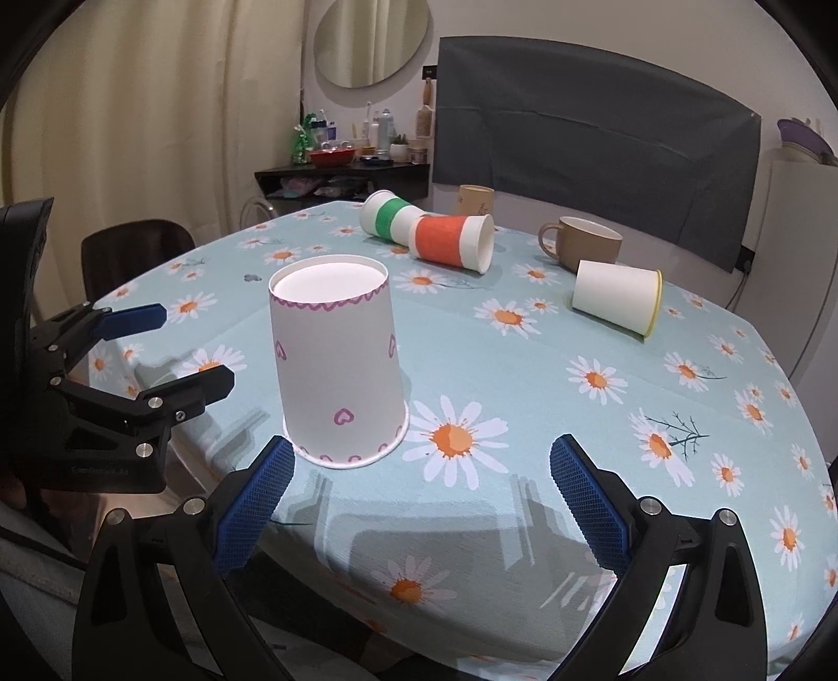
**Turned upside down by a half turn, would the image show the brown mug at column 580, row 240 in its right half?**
no

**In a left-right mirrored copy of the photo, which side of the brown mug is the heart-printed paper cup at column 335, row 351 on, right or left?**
right

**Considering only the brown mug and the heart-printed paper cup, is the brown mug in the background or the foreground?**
the background

